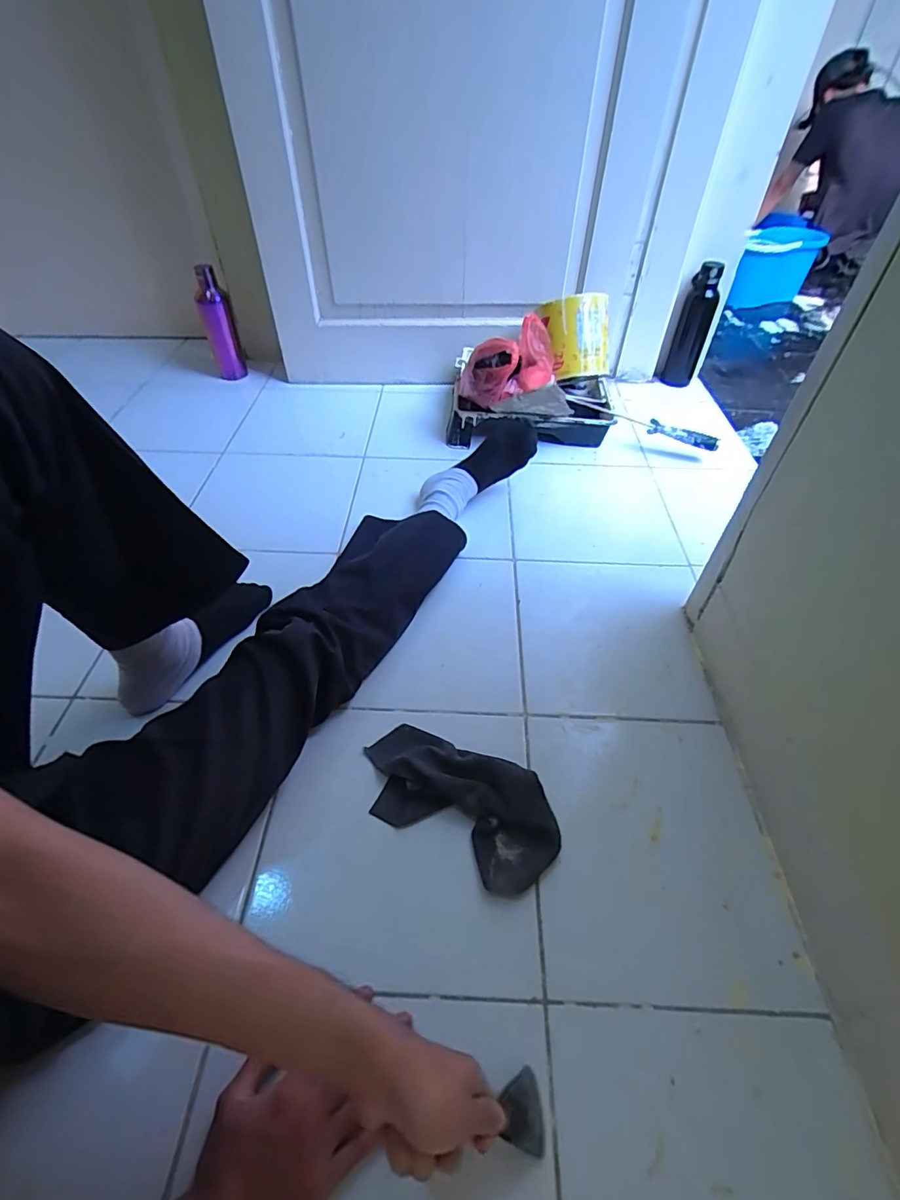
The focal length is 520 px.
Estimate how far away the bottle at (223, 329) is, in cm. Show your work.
Edge pixels: (201, 264), (235, 380)
Real size ≈ 29.1 cm
Apparent size = √((235 − 201)² + (380 − 264)²) = 121 px
Depth = focal length × real size / apparent size = 520 × 29.1 / 121 = 125.1 cm
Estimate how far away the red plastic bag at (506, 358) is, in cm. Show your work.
Edge pixels: (458, 396), (550, 339)
Real size ≈ 21.0 cm
Apparent size = √((550 − 458)² + (396 − 339)²) = 108 px
Depth = focal length × real size / apparent size = 520 × 21.0 / 108 = 101.1 cm
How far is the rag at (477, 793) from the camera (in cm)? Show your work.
Edge pixels: (375, 742), (555, 861)
Real size ≈ 24.4 cm
Apparent size = √((555 − 375)² + (861 − 742)²) = 216 px
Depth = focal length × real size / apparent size = 520 × 24.4 / 216 = 58.7 cm
